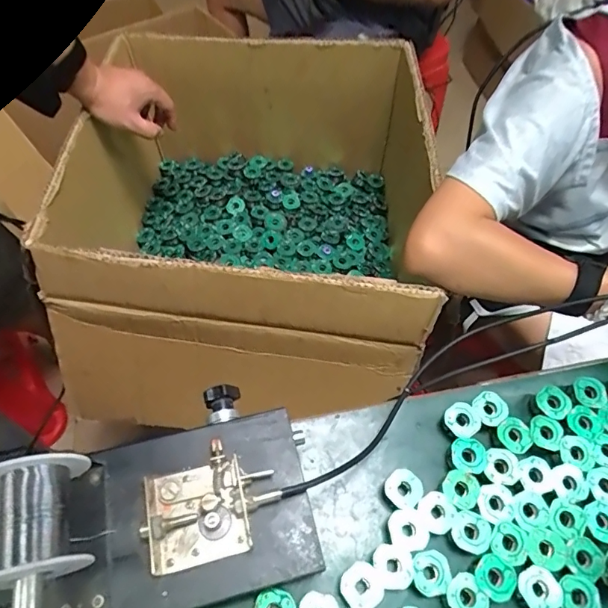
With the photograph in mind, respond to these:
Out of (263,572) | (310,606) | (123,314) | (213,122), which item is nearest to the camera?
(263,572)

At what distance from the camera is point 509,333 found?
2.457 feet

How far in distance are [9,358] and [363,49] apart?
1013mm

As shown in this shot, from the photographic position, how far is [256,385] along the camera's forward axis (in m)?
0.58

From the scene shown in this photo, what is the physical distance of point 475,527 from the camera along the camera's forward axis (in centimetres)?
38.1

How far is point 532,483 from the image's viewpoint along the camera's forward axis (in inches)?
15.74

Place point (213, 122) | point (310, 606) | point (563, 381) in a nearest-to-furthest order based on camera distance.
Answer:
1. point (310, 606)
2. point (563, 381)
3. point (213, 122)

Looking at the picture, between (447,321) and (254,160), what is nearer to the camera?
(447,321)

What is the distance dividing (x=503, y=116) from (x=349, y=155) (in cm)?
37.5

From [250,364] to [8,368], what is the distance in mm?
806

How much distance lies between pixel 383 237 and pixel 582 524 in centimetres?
52.2

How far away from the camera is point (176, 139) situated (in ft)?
2.82

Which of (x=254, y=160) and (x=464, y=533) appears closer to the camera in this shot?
(x=464, y=533)

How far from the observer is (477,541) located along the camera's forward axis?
0.38 metres

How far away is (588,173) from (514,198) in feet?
0.45

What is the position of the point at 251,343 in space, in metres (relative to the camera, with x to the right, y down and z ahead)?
(-0.062, 0.047, 0.545)

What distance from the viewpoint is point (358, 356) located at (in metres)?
0.55

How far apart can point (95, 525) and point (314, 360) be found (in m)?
0.30

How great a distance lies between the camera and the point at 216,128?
0.83 meters

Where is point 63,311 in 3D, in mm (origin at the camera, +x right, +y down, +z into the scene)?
(-275, 9, 527)

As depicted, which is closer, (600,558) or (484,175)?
(600,558)

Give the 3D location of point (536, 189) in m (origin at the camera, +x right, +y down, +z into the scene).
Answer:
(0.245, -0.121, 0.485)

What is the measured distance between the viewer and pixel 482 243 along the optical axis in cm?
44.1
